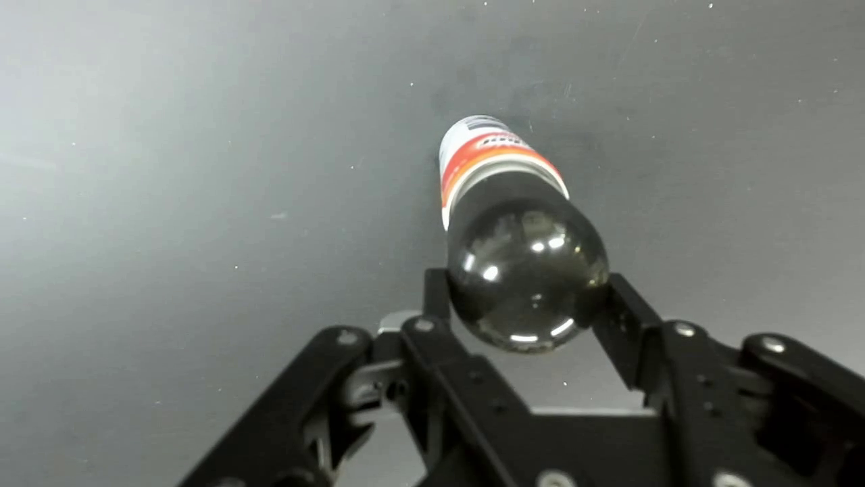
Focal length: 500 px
1. The shiny black lid at pixel x=527, y=254 less wide than 3.2 cm?
no
2. Give me the range from the camera to the can at pixel x=484, y=151. (Unit: centimeters)
20.9 cm
